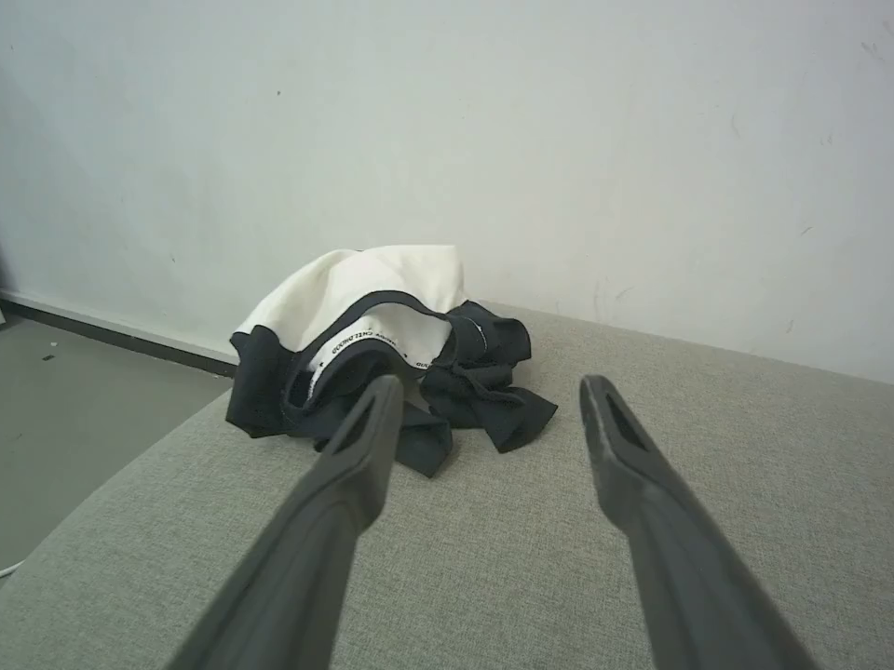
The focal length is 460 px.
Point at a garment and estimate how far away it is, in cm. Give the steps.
Location: (367, 317)
Edge pixels: (240, 361), (519, 361)
Size in the image = 519 − 240 = 279 px
Actual size ≈ 19.5 cm
Depth = focal length × actual size / size in the image = 460 × 19.5 / 279 = 32.2 cm
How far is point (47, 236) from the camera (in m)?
0.990
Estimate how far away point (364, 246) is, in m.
0.763
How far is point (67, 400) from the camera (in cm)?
94.5
